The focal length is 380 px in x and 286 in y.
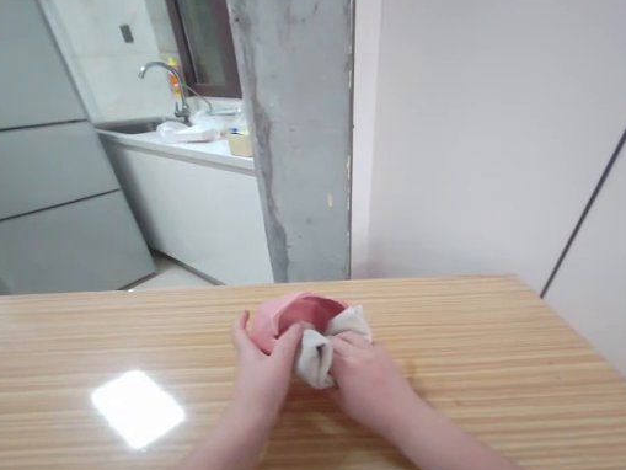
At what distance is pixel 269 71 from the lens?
695 mm

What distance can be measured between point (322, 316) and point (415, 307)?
170 mm

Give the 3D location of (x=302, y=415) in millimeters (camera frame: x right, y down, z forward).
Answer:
(-10, 244, 372)

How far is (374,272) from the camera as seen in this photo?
888 millimetres

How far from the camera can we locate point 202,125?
51.68 inches

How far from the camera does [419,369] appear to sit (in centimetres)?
42.9

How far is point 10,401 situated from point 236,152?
848 millimetres

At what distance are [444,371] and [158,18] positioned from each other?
2.240 meters

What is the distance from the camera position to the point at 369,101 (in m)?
0.659

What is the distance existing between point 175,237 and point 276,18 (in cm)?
128.2

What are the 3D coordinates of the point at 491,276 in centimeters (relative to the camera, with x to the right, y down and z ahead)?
(29.0, 9.1, 60.6)

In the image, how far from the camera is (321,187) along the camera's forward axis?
75.6 centimetres

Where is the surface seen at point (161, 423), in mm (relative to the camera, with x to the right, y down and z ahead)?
(-172, 285, 416)

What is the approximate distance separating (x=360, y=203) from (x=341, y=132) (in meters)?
0.199

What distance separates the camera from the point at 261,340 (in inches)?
14.85

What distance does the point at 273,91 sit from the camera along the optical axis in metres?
0.716

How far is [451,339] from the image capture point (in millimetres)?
471
